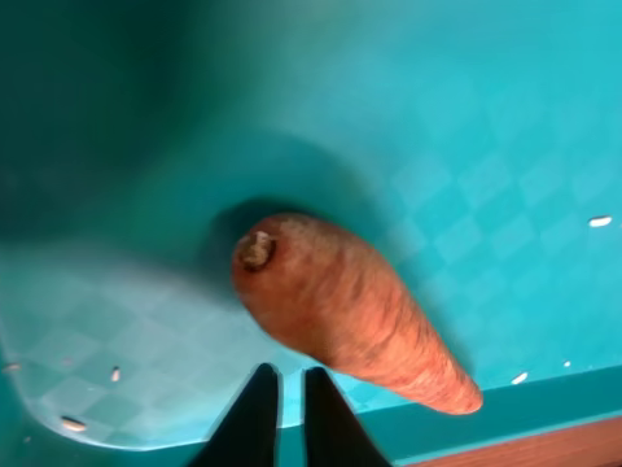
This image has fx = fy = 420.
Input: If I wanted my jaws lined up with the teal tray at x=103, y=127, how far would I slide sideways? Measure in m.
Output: left: 0.032
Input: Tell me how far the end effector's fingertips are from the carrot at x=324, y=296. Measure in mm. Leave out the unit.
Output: 28
